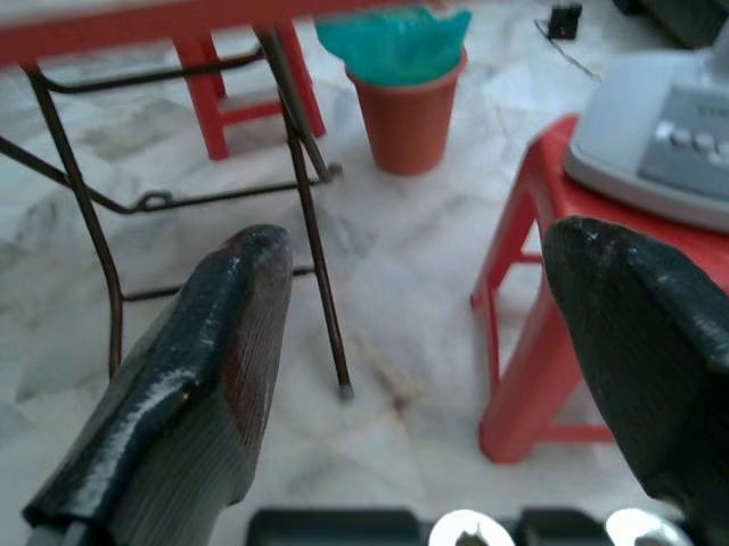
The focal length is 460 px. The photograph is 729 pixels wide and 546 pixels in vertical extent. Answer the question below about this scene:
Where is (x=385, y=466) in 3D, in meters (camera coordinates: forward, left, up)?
(0.793, -0.041, -0.347)

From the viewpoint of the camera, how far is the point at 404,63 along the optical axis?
37.59 inches

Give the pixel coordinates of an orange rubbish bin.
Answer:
(407, 108)

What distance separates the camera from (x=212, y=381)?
0.185 feet

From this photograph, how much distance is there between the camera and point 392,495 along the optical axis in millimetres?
766

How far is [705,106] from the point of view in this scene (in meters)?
0.485

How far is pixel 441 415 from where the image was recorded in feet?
2.744

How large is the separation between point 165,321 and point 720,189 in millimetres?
506

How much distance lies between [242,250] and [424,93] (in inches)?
40.07

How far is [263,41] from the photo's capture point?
1.942ft

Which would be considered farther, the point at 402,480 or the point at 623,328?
the point at 402,480

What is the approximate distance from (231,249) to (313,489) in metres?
0.802

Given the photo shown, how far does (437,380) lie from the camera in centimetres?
87.4

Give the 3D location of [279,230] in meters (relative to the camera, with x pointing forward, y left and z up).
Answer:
(0.094, 0.017, 0.007)

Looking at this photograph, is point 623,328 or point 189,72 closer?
point 623,328

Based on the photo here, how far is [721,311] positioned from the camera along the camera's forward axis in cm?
6.0

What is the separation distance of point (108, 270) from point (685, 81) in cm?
90.1

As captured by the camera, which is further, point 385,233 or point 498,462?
point 385,233
